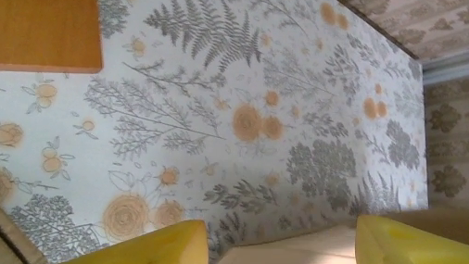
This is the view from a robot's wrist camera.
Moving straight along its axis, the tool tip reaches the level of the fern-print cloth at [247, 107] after 32.9 cm.
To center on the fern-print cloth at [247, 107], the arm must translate left.
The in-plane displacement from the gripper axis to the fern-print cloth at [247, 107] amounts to 3.8 cm left and 12.7 cm down.
